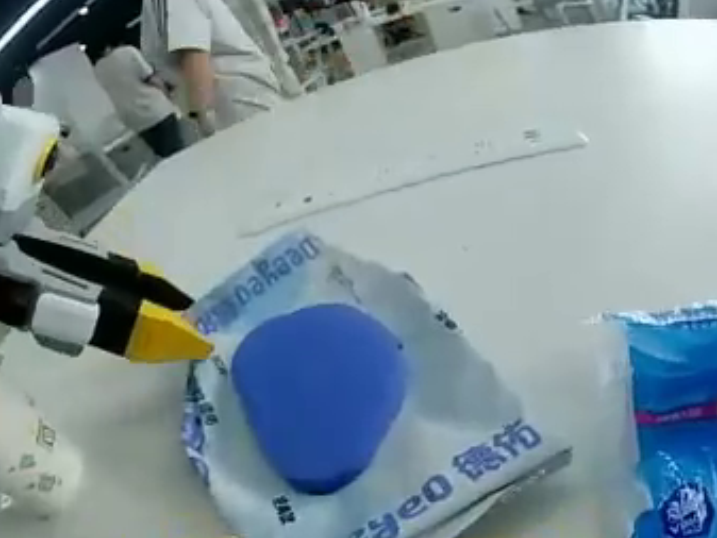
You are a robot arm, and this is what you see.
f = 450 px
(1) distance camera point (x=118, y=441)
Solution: Around 22.3 centimetres
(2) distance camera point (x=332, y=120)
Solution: Around 59.6 centimetres
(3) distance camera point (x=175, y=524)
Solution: Around 16.2 centimetres
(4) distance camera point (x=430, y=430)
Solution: Around 14.8 centimetres
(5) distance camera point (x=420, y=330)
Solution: Around 18.7 centimetres
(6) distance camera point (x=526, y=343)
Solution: Around 17.9 centimetres
